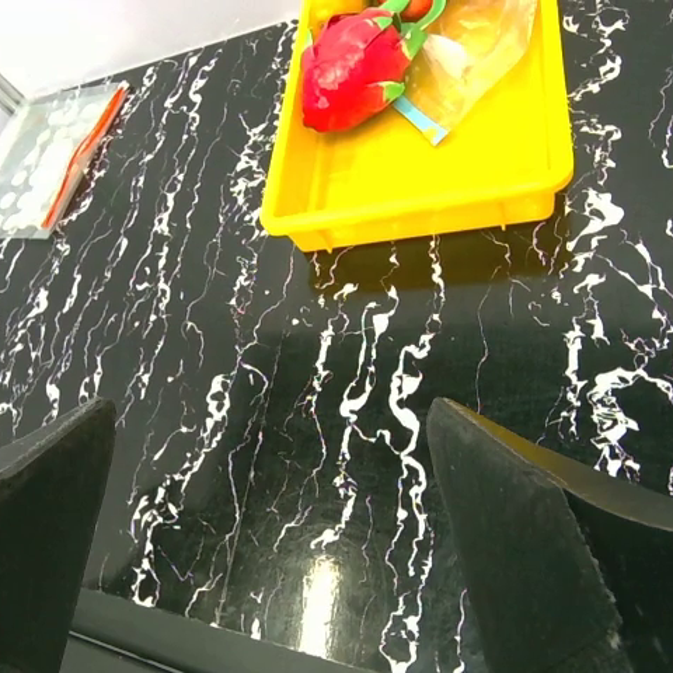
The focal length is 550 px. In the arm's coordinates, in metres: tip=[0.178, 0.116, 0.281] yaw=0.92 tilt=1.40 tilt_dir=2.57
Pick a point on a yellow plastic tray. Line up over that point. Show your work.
Yellow plastic tray: at (372, 182)
Where the gripper would land: (458, 551)
Error right in the picture ≈ -0.023 m
Error up in the picture ≈ 0.334 m
Picture right, in the arm's axes = (cos(yaw), sin(yaw)) = (cos(0.92), sin(0.92)) = (0.606, 0.796)
Picture up, in the arm's axes = (-sin(yaw), cos(yaw)) = (-0.796, 0.606)
Move = error right × picture right + error up × picture up = -0.023 × (0.606, 0.796) + 0.334 × (-0.796, 0.606) = (-0.280, 0.184) m
Target = tip + move = (0.178, 0.116) + (-0.280, 0.184) = (-0.102, 0.300) m
Length of the move = √((-0.280)² + 0.184²) = 0.335 m
Lined up before moving (within 0.02 m)? 0.335 ≥ 0.02, so no
